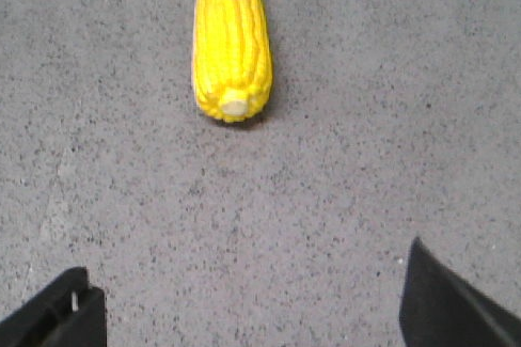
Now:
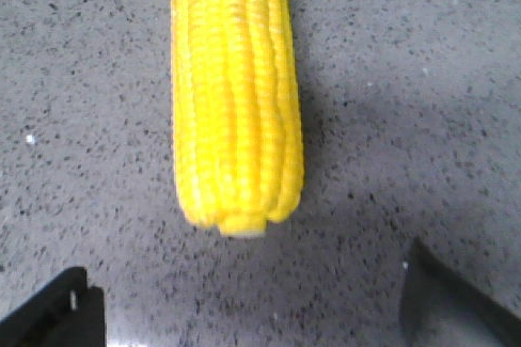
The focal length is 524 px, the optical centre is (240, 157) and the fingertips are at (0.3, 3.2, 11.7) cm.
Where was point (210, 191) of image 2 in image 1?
[213, 71]
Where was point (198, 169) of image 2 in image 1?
[206, 59]
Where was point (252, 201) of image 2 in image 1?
[238, 73]
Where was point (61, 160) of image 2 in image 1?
[119, 97]
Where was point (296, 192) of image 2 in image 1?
[266, 76]
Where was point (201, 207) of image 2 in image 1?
[208, 83]
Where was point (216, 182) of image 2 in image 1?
[217, 64]
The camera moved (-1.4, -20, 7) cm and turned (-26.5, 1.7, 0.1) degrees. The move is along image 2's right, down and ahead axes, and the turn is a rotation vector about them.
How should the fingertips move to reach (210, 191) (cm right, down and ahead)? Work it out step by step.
Match in image 1: (213, 71)
Lens distortion: small
With the camera's turn undone = (213, 71) rotated by (26.5, -1.7, -0.1) degrees = (189, -222)
Parallax in y = -222 − 191 = -413 px
Pixels from centre = -222 − 157 = -379 px
Depth = (focal length × move down − pixels from centre × move ahead) ÷ parallax = (524 × (-20) − (-379) × 7) ÷ (-413) = (-10480 − (-2653)) ÷ (-413) = -7827 ÷ (-413) = 19.0 cm
Right of the camera = (x − centre x) × depth ÷ focal length = (210 − 240) × 19.0 ÷ 524 = -1.1 cm
Down from the camera = (y − centre y) × depth ÷ focal length = (191 − 157) × 19.0 ÷ 524 = 1.2 cm
From the fingertips = (right, down, depth) − fingertips = (-1.1, 1.2, 19.0) − (0.3, 3.2, 11.7) = (-1.4, -2.0, 7.3) cm
Is that point where the fingertips would close? no
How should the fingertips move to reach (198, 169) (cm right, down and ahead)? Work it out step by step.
Match in image 1: (206, 59)
Lens distortion: small
With the camera's turn undone = (206, 59) rotated by (26.5, -1.7, -0.1) degrees = (180, -240)
Parallax in y = -240 − 169 = -409 px
Pixels from centre = -240 − 157 = -397 px
Depth = (focal length × move down − pixels from centre × move ahead) ÷ parallax = (524 × (-20) − (-397) × 7) ÷ (-409) = (-10480 − (-2779)) ÷ (-409) = -7701 ÷ (-409) = 18.8 cm
Right of the camera = (x − centre x) × depth ÷ focal length = (198 − 240) × 18.8 ÷ 524 = -1.5 cm
Down from the camera = (y − centre y) × depth ÷ focal length = (169 − 157) × 18.8 ÷ 524 = 0.4 cm
From the fingertips = (right, down, depth) − fingertips = (-1.5, 0.4, 18.8) − (0.3, 3.2, 11.7) = (-1.8, -2.8, 7.1) cm
Is that point where the fingertips would close? no
